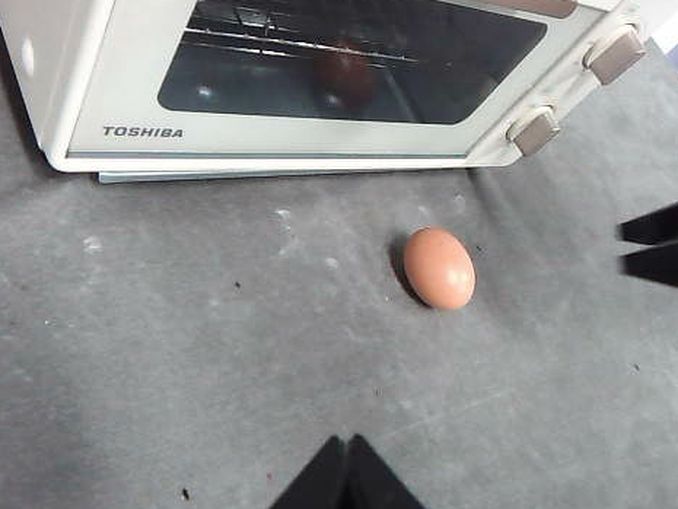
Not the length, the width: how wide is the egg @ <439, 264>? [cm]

Approximately 4.7 centimeters.

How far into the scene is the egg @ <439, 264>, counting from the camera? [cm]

Approximately 43.8 centimeters.

